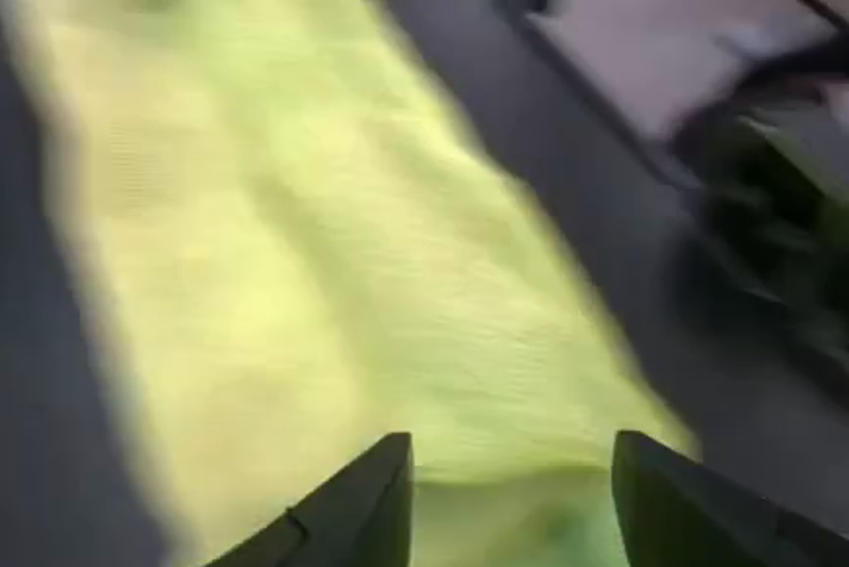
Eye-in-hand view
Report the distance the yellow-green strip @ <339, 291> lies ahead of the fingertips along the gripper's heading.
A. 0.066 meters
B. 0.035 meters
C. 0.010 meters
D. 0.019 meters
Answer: A
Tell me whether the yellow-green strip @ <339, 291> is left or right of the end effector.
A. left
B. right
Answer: A
